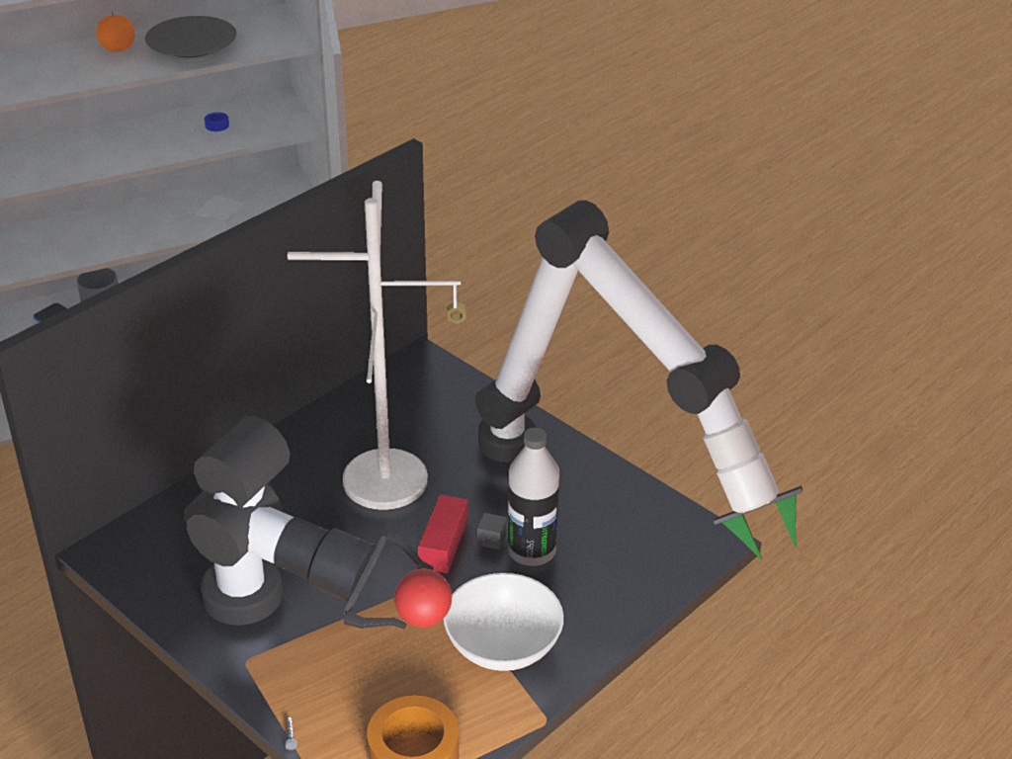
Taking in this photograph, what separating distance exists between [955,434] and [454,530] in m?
1.759

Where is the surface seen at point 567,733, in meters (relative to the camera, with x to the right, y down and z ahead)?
(0.114, 0.655, 2.837)

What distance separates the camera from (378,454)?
2.312 m

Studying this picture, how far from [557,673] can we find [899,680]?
1.185m

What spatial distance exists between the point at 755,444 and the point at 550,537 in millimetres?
318

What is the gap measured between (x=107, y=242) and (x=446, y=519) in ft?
4.918

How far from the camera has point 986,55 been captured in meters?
4.998

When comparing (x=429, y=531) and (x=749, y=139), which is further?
(x=749, y=139)

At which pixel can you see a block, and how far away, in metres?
[491,531], 2.158 metres

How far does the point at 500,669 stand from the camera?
1964mm

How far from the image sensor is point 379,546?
191.8cm

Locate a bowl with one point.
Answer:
(504, 621)

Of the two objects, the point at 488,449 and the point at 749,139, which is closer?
the point at 488,449

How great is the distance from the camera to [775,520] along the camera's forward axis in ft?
10.782

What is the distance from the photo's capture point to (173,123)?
10.973ft

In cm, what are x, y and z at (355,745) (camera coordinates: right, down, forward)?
(-18.7, 45.5, 190.5)

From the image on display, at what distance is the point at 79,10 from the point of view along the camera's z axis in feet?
10.408

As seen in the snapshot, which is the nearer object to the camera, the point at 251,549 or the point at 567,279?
the point at 251,549

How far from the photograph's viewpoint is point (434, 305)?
388.3 cm
